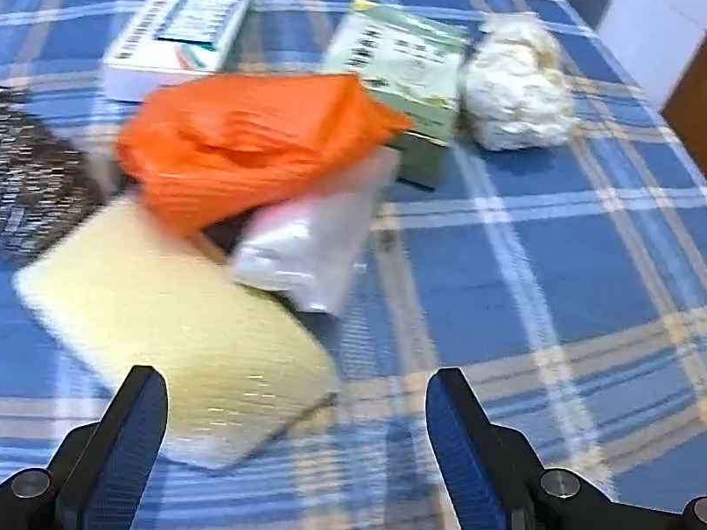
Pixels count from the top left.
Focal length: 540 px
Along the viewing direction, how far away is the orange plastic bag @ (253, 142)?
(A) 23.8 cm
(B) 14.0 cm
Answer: B
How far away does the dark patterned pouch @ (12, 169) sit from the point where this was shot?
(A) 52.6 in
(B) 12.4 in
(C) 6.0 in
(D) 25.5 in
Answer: C
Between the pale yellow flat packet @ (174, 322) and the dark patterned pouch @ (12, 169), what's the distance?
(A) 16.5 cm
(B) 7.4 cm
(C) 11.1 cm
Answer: B
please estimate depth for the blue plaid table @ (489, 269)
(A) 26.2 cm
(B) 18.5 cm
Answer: B
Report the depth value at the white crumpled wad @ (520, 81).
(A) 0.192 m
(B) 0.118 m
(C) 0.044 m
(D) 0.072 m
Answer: A
